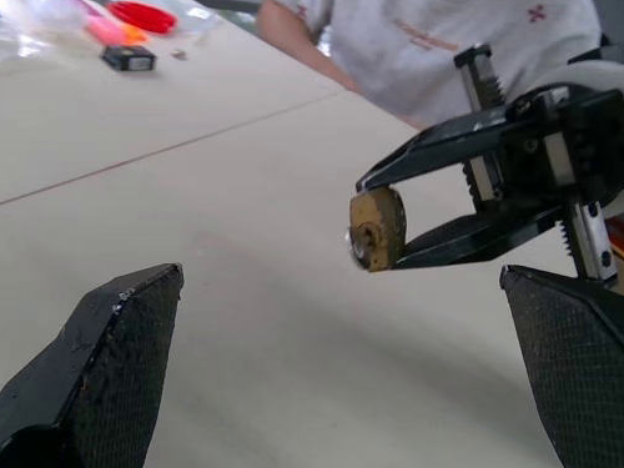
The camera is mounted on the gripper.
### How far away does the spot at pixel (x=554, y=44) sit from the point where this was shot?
Approximately 729 mm

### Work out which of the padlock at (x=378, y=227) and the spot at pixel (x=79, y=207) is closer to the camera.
The padlock at (x=378, y=227)

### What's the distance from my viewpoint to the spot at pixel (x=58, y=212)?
Approximately 274 mm

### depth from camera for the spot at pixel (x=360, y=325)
Approximately 302 mm

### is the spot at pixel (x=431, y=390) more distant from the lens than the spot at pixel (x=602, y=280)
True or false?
True

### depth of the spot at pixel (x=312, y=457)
Approximately 220 mm

